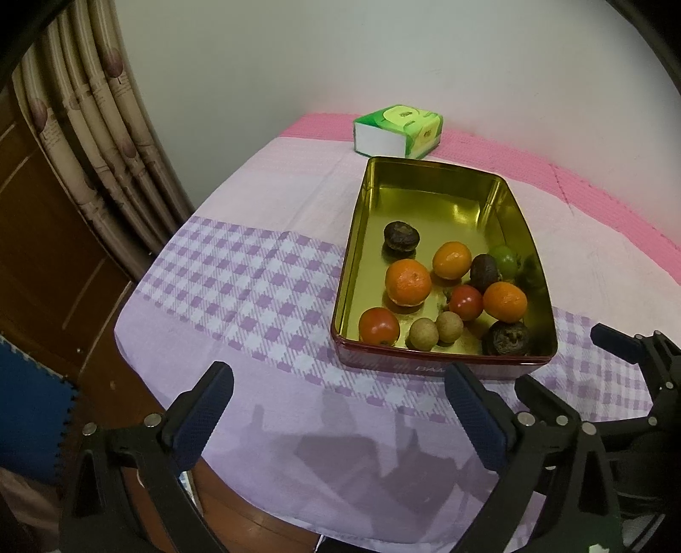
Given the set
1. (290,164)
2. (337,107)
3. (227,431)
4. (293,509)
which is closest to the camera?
(293,509)

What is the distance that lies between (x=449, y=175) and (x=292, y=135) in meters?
0.328

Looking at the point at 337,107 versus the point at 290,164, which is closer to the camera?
the point at 290,164

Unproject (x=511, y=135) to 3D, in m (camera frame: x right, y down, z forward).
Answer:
(0.353, -0.314, 0.383)

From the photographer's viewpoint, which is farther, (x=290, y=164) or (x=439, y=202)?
(x=290, y=164)

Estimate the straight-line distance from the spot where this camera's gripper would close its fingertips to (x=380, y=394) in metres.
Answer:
0.081

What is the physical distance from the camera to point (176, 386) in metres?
0.199

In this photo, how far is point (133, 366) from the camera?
0.214 m

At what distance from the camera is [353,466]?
160 millimetres

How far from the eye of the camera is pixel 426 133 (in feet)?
1.106

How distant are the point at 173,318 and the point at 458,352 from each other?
280 mm

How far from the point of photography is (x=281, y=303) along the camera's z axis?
23.8cm

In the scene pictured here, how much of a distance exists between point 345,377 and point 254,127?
694 millimetres

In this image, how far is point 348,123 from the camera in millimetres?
462

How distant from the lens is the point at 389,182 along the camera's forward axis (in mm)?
312

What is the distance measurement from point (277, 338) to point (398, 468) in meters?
0.146

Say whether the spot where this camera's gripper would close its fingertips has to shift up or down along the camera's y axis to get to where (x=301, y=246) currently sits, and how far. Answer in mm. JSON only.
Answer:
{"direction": "up", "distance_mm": 79}

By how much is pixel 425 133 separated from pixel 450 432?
38.7 centimetres

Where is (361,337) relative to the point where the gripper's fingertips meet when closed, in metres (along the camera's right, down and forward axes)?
(0.018, 0.002, 0.065)

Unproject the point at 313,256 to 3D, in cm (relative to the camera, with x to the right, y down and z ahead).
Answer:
(-2.6, -3.3, 26.5)

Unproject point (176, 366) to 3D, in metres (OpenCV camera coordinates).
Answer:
(-0.156, 0.074, 0.210)

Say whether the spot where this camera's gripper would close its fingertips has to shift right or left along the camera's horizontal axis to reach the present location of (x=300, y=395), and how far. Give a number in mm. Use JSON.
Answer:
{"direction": "left", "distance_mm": 30}

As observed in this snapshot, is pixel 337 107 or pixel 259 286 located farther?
pixel 337 107

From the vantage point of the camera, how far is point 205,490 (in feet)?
1.849

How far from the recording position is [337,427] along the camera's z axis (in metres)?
0.177

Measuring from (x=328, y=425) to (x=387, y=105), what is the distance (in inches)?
22.52

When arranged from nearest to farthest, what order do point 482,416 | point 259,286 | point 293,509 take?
point 482,416, point 293,509, point 259,286
